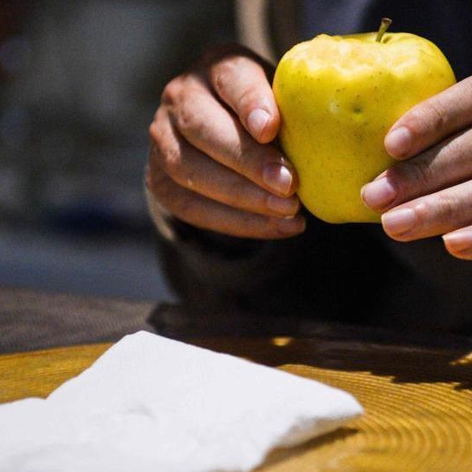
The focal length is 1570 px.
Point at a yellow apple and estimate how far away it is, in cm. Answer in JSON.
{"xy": [350, 111], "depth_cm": 69.3}
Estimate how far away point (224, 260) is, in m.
0.87
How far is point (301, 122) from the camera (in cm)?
70.5
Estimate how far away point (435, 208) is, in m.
0.68
